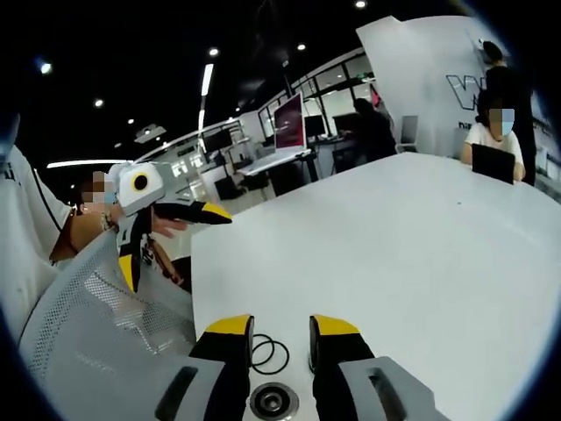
Where along the depth axis is the point at [405, 143], counting from the camera? roughly 164.9cm
What's the camera depth reading for the point at [168, 285]? roughly 26.7cm
The point at [269, 167] and the point at [227, 231]: which is further from the camera? the point at [269, 167]
Where along the depth axis is the point at [361, 297], counting from the camera? roughly 20.2cm
what is distance of the point at [340, 266] to the camera roughly 26.4cm
How far are the point at [361, 297] and the point at [340, 266] from each other? roughly 6.9cm
Please report the distance between the lens and the point at [273, 365]. roughly 15.3cm
